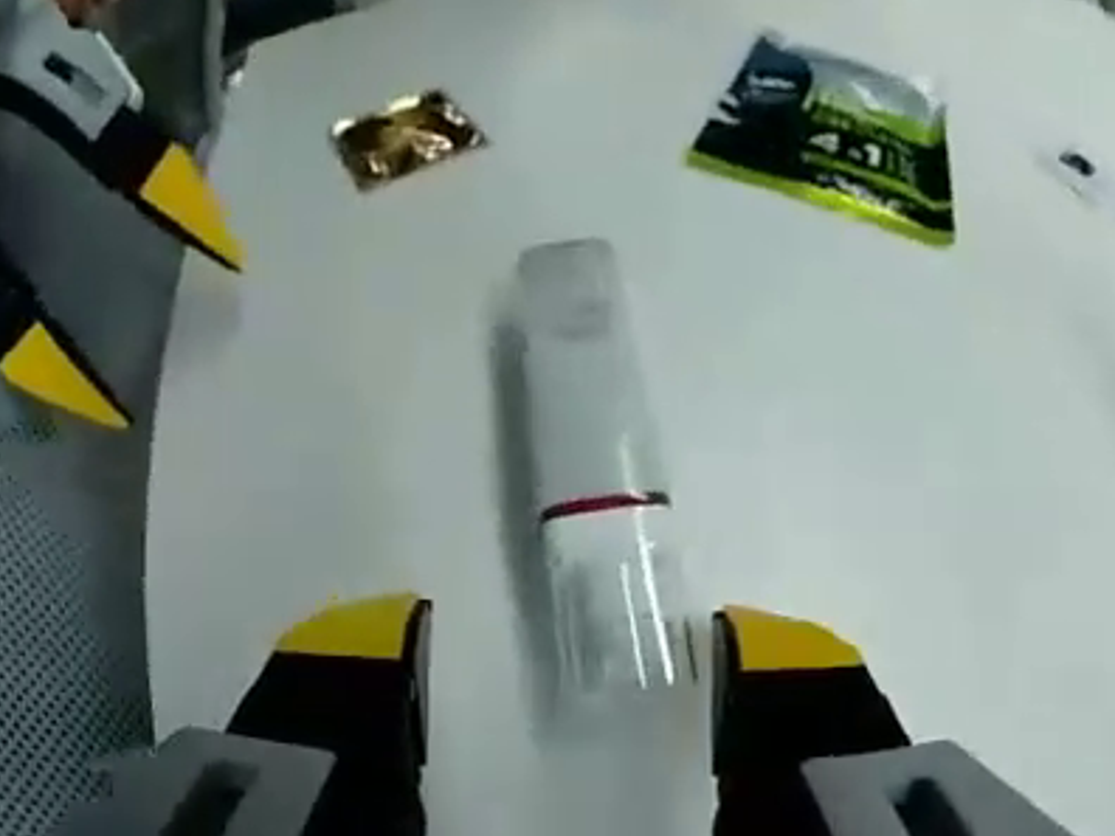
- Planning a pinch grasp on the small white bottle @ [626, 637]: how wide is it?
a) 3 cm
b) 1 cm
- a
- If I'm looking through this camera, how far away is the small white bottle @ [626, 637]?
a) 21 cm
b) 10 cm
- b
